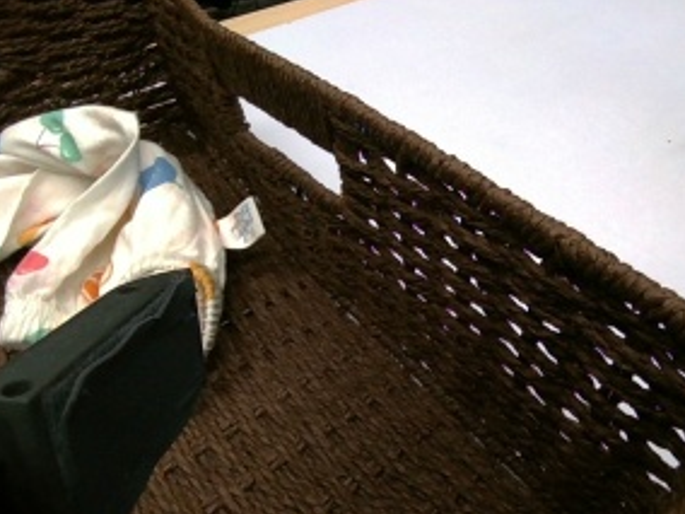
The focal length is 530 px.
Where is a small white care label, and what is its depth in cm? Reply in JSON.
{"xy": [242, 228], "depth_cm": 26.3}
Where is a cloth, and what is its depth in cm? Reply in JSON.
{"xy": [145, 223], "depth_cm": 24.8}
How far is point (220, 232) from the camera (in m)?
0.27
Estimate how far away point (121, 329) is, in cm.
7.0
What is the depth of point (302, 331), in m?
0.25
